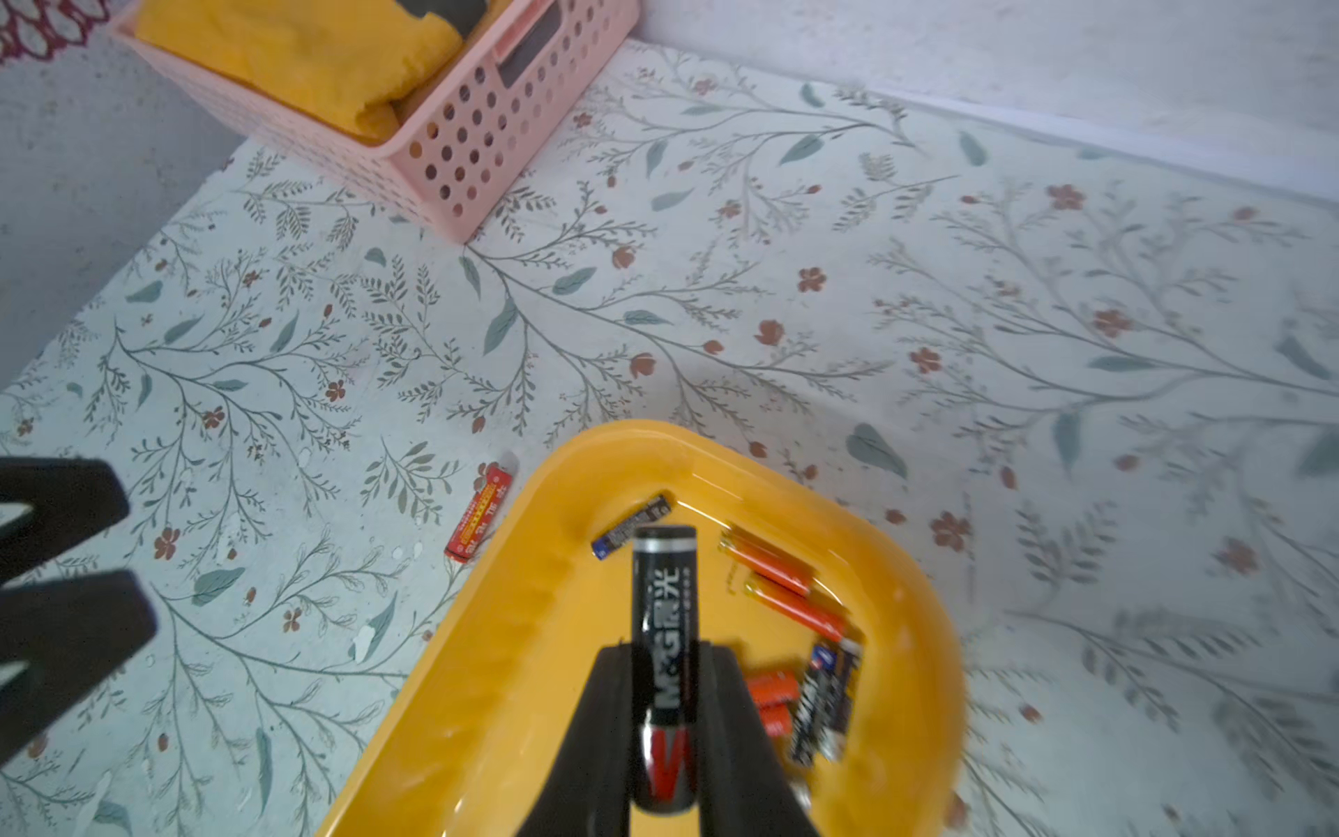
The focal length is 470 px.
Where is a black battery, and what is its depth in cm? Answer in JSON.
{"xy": [662, 545], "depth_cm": 9.0}
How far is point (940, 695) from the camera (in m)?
0.143
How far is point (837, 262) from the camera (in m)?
0.277
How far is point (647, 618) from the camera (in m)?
0.085
